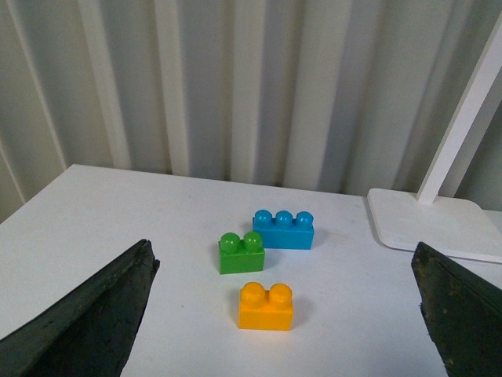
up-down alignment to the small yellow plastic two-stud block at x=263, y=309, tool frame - 9 in down
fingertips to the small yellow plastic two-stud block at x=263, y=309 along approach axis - 7 in
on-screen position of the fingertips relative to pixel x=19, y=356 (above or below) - above
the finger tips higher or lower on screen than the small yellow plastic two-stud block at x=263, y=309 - higher
